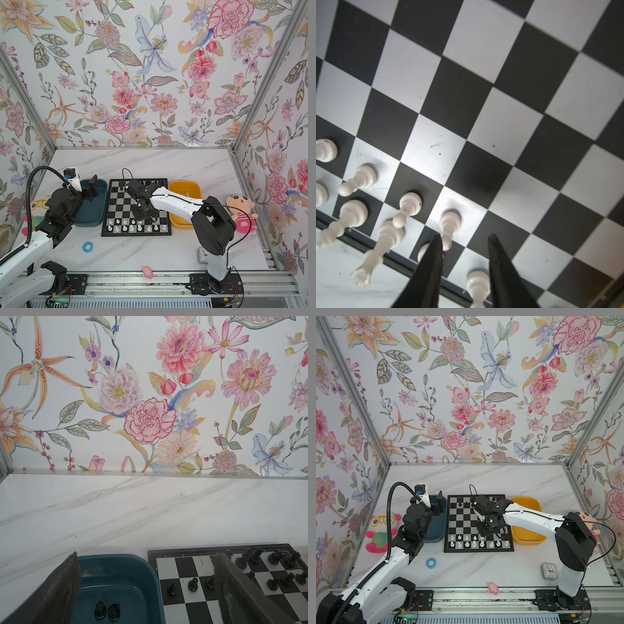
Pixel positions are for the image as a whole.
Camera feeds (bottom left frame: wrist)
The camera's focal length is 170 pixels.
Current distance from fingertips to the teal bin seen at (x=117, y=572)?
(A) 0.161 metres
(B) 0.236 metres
(B) 0.236 metres
